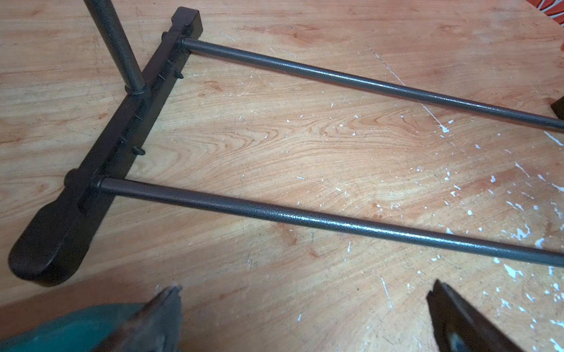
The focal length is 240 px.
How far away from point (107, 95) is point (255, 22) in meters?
0.226

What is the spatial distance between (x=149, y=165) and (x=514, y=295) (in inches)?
13.59

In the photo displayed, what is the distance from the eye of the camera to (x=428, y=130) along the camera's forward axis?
11.54 inches

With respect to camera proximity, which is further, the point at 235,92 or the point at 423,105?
the point at 423,105

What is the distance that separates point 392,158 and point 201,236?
21.0 cm

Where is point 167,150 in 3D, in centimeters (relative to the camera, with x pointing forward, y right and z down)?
(24.0, -11.0, -2.4)

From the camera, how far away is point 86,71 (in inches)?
10.94

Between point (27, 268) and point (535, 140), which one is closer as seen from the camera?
point (27, 268)

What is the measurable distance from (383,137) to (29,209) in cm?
33.4

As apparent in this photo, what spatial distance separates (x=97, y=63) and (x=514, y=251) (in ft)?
1.566

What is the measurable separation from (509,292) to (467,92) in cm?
26.5

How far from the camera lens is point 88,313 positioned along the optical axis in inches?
5.07

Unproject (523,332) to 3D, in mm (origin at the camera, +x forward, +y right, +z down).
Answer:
(192, 199, 120)

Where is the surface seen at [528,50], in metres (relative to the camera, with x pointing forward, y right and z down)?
(0.429, 0.484, -0.230)

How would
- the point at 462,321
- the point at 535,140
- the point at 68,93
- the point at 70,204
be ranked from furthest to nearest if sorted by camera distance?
1. the point at 535,140
2. the point at 68,93
3. the point at 70,204
4. the point at 462,321

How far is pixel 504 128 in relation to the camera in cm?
31.1

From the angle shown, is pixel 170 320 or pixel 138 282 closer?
pixel 170 320

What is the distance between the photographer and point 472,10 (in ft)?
1.608

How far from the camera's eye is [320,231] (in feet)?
0.712

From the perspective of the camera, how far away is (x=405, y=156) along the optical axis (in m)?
0.269

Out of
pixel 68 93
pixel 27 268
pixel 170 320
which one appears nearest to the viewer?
pixel 170 320

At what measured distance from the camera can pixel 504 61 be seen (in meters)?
0.398

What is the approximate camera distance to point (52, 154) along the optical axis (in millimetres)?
226
